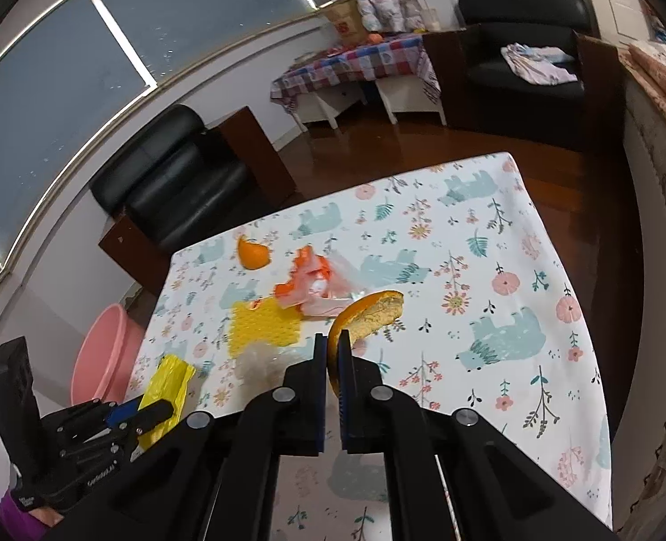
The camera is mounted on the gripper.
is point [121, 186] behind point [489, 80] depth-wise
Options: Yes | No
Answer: Yes
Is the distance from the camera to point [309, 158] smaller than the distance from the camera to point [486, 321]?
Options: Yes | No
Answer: No
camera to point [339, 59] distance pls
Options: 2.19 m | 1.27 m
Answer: 1.27 m
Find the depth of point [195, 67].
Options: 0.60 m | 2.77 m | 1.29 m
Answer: 1.29 m
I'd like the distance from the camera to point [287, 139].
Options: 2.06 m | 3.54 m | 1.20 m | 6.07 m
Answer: 2.06 m
